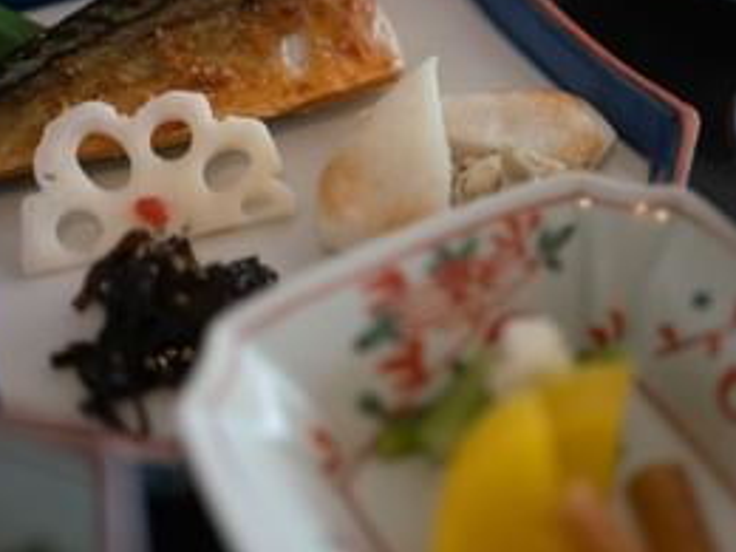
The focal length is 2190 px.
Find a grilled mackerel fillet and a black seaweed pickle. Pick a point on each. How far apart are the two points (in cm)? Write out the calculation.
Grilled mackerel fillet: at (185, 38), depth ≈ 42.5 cm
Black seaweed pickle: at (148, 321), depth ≈ 37.9 cm
Gap in the image plane ≈ 5.2 cm
Depth gap = 42.5 - 37.9 = 4.6 cm
Total distance = √(gap in the image plane² + depth gap²) = √(5.2² + 4.6²) = 6.9 cm
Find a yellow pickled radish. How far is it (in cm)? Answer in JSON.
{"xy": [502, 536], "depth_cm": 32.5}
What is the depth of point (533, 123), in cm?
41.6
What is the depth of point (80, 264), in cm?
39.6
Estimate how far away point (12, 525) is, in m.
0.317
